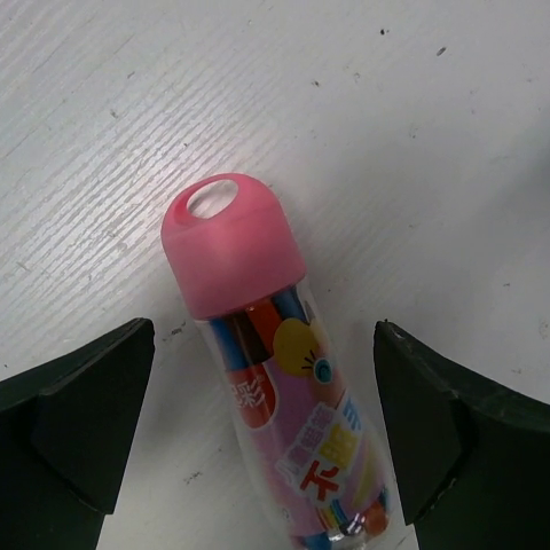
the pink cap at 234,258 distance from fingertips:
3 cm
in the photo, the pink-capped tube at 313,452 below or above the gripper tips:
below
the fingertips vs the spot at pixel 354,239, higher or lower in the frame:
lower
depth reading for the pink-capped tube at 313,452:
14 cm
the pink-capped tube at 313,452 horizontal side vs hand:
right
